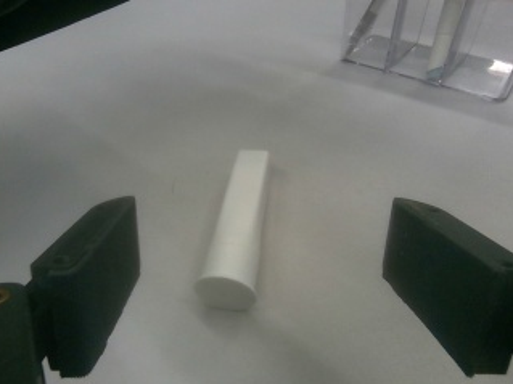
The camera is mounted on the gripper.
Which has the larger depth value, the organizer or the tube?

The organizer is deeper.

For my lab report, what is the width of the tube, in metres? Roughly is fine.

Probably around 0.02 m.

